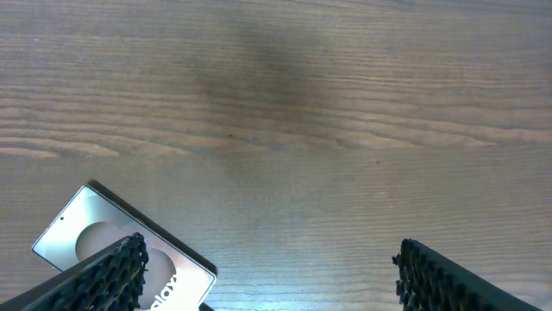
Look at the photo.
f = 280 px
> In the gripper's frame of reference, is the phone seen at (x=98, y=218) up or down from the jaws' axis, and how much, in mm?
It's 103 mm down in the gripper's frame.
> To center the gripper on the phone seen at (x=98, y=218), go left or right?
Left, that's it.
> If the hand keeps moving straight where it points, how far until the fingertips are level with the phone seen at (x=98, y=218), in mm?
146 mm.
